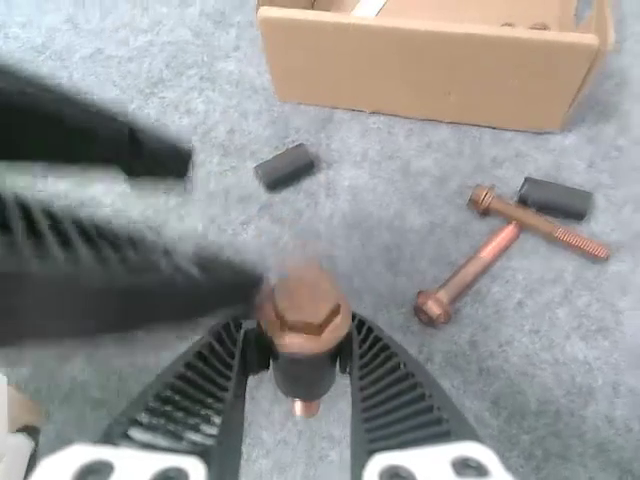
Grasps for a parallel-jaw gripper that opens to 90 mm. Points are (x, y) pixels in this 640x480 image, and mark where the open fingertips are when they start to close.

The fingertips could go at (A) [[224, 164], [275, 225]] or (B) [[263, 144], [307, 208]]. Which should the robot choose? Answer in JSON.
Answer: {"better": "B", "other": "slips"}

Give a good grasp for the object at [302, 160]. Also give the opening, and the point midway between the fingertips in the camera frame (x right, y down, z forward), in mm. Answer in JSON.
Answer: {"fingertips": [[271, 154], [302, 195]], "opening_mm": 39, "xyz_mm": [-27, -42, 282]}

